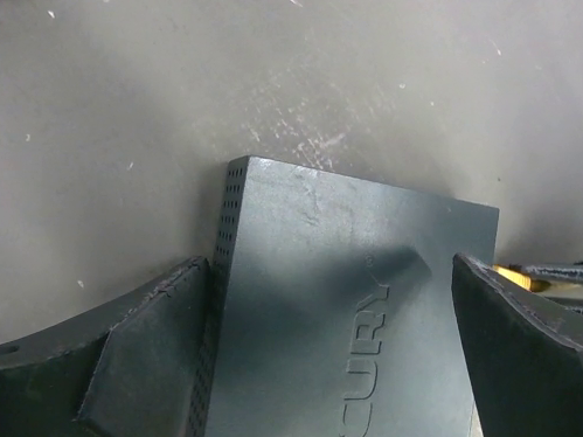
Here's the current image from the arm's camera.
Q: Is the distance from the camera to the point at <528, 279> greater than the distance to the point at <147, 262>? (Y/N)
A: Y.
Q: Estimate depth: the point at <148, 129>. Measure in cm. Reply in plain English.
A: Roughly 14.9 cm from the viewpoint.
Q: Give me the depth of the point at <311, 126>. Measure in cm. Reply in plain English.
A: Approximately 16.9 cm.
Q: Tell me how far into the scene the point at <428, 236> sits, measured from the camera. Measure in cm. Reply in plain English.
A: It's about 15.4 cm away.
